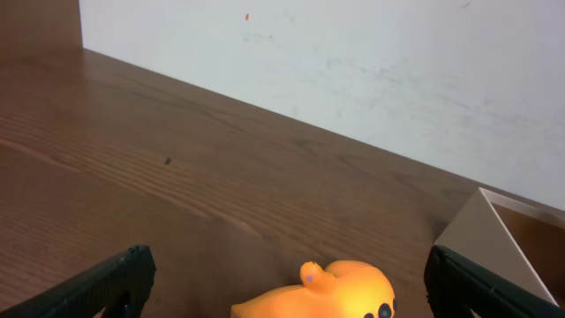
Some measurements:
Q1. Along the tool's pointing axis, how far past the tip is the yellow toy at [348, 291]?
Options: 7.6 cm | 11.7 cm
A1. 7.6 cm

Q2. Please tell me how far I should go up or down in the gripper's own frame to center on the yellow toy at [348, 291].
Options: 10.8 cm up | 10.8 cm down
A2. 10.8 cm down

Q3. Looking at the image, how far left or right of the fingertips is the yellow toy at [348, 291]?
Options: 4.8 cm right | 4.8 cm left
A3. 4.8 cm right

